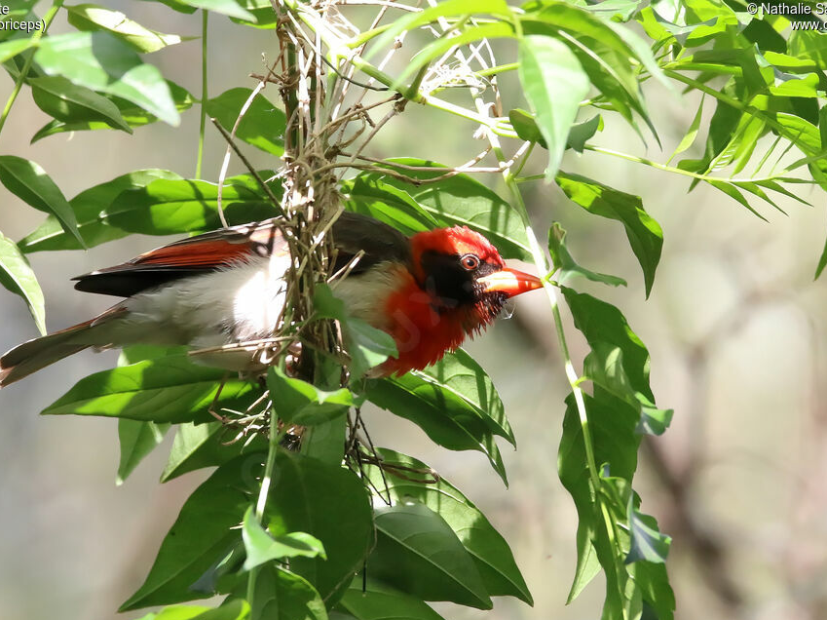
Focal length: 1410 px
How far from the camera would you say the red-headed weaver bird is? 383 mm
camera distance: the green leaf near (x=155, y=391) less than the surface at (x=153, y=317)? (yes/no) yes
Is the surface at (x=811, y=58) more distant from the camera than 160 mm? (yes/no) yes
Compute the depth of the leaf stem near (x=554, y=309) in camera coordinates. 300 mm
how far apart the leaf stem near (x=554, y=309) and the surface at (x=811, y=58) 85 mm
How far is the surface at (x=114, y=223) from me, looking through this camera? 342 mm
What's the camera depth reading for the surface at (x=332, y=198)? 341 mm
